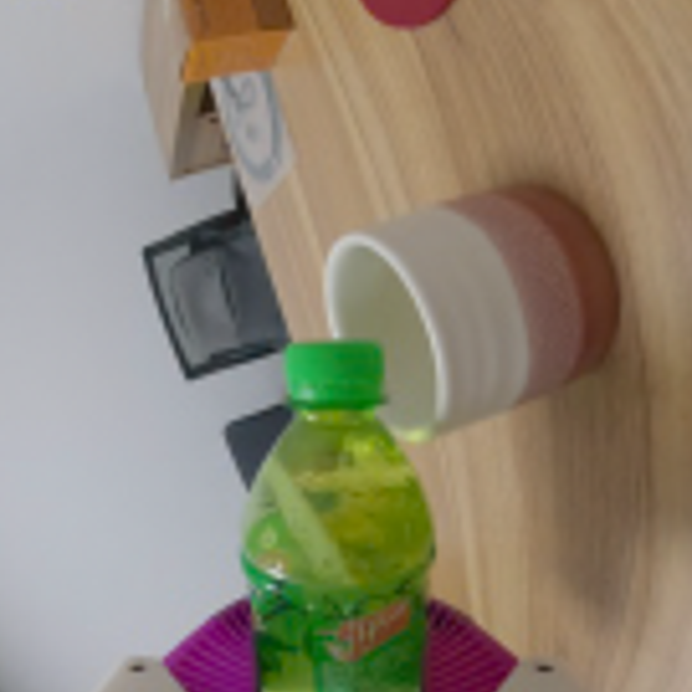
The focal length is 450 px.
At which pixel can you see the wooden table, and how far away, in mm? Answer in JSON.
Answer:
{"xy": [684, 258], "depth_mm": 109}

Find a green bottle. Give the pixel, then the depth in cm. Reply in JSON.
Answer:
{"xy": [335, 581], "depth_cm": 8.7}

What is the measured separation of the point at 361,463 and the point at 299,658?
0.051m

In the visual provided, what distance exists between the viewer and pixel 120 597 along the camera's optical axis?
139.6 centimetres

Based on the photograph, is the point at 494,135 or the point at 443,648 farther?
the point at 494,135

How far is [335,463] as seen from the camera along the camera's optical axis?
0.329ft

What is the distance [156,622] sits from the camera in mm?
1451

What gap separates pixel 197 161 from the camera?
43.45 inches

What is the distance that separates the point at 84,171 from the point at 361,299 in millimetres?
1588

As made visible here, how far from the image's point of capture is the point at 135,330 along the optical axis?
141.5cm

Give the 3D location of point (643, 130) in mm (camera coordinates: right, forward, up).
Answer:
(93, 104, 74)

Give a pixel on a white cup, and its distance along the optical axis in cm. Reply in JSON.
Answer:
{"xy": [463, 299], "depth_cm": 11.8}

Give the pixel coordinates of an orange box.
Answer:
(238, 2)

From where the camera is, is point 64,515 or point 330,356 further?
point 64,515

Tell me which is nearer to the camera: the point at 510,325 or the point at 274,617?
the point at 274,617

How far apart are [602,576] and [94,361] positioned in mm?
1546

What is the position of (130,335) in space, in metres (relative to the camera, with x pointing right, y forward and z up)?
(-0.730, 1.408, 0.056)

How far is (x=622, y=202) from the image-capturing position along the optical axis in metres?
0.125

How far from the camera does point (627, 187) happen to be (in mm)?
120

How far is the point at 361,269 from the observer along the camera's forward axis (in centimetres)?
16.0

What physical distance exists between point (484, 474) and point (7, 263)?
64.59 inches
